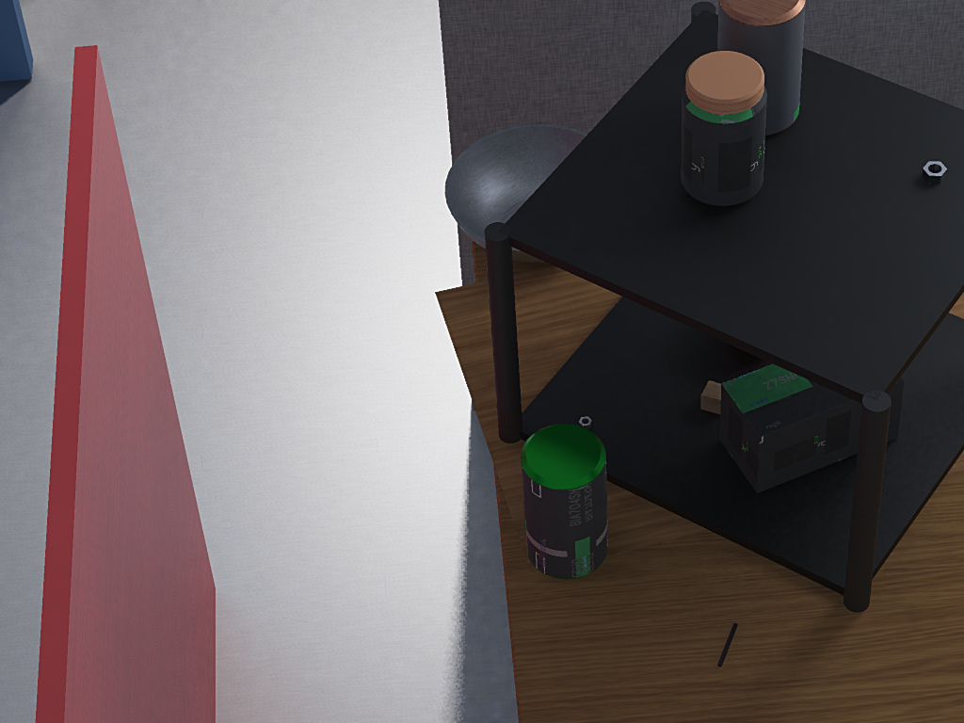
(1) Which one is closer up, pixel [441, 372] or the jar at [723, 128]?
Solution: the jar at [723, 128]
(2) distance from camera to pixel [473, 429] (m)?
Solution: about 2.91 m
(3) What distance is the can at [770, 48] from the camera at (m)?
Solution: about 1.90 m
